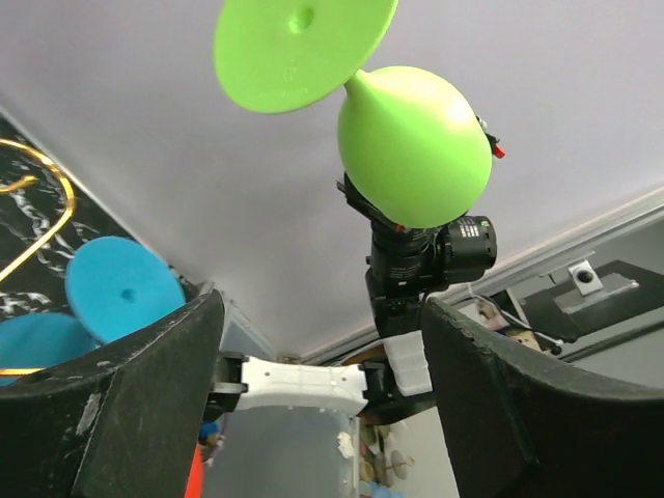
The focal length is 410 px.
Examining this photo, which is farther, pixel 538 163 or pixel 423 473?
pixel 423 473

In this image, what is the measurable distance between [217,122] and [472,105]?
400mm

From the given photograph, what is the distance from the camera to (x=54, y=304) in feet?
1.813

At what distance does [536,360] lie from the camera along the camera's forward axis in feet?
0.282

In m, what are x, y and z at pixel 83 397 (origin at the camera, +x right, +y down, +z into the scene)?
(-0.040, 0.024, 0.066)

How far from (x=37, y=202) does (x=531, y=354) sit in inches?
27.94

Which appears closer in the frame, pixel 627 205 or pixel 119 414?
pixel 119 414

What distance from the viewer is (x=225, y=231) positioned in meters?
0.776

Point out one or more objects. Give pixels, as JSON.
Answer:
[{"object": "green wine glass", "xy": [415, 145]}]

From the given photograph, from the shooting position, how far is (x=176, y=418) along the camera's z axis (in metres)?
0.106

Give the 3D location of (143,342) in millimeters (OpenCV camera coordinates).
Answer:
(-43, 22, 97)

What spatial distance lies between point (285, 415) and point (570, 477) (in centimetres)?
86.9

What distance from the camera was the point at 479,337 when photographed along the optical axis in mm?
100

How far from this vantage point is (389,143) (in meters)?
0.203

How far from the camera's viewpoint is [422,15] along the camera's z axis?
0.547 meters

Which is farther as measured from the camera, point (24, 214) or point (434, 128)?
point (24, 214)

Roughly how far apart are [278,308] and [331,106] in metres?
0.443

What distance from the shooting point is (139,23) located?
0.587m
